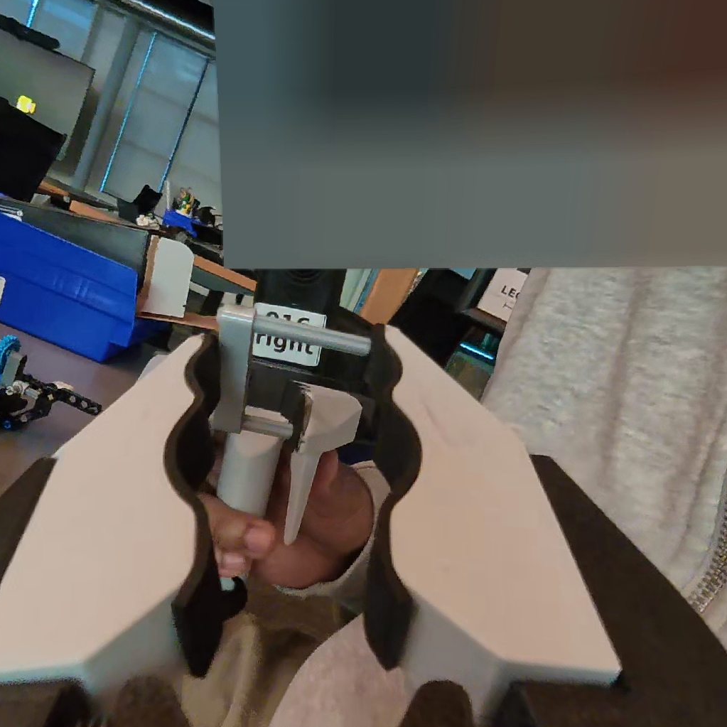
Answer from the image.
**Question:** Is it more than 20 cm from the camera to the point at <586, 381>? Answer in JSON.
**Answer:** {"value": true}

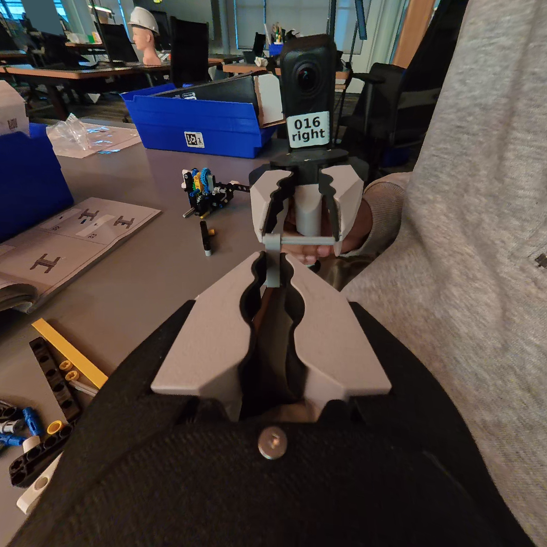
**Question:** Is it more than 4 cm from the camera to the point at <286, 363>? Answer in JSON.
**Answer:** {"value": true}

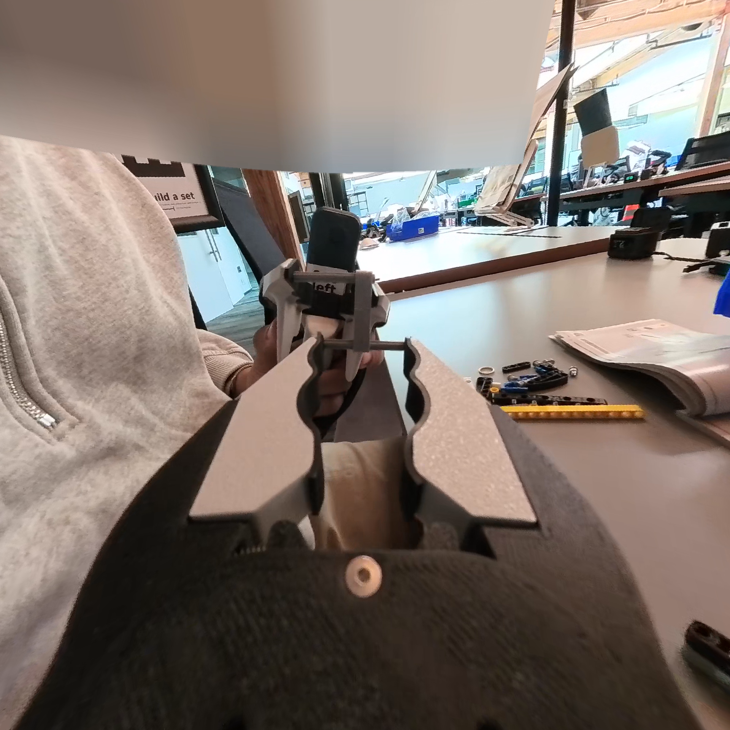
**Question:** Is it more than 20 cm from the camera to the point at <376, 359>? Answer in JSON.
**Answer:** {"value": true}

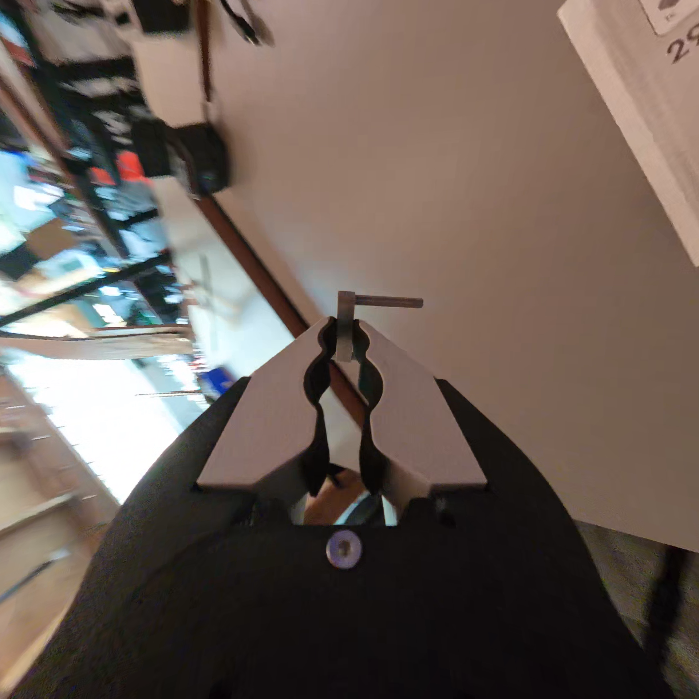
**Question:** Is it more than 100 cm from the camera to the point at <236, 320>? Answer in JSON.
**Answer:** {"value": false}

